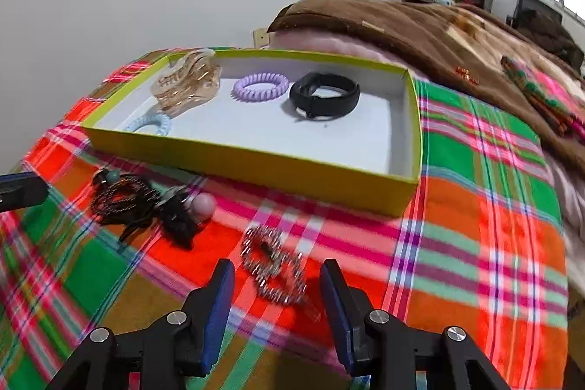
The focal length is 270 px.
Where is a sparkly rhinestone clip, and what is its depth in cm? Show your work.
Pixel: (275, 271)
Opposite edges: (253, 277), (296, 253)
Size in pixels = sqrt((296 - 253)^2 + (277 - 253)^2) = 49 px
True size ≈ 2.6 cm
Distance = focal length * true size / size in pixels = 270 * 2.6 / 49 = 14.3 cm
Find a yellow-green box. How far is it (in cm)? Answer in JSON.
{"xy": [260, 165], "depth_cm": 15.2}
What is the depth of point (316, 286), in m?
0.13
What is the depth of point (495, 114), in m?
0.21
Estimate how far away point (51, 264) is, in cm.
14.4
